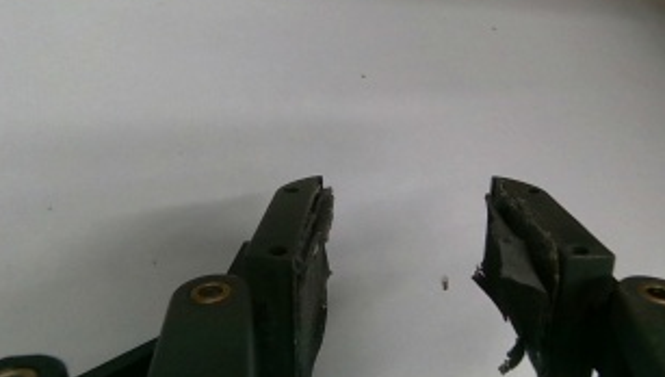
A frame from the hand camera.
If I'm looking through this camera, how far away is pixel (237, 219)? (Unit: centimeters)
It's about 13.0 centimeters away.
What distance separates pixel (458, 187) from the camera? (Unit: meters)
It's about 0.165 meters away.
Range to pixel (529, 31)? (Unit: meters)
Roughly 0.228 meters from the viewpoint.
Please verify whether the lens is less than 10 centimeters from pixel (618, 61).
No
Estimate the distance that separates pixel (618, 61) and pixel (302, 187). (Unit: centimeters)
About 23.7 centimeters.
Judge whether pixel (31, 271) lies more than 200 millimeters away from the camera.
No
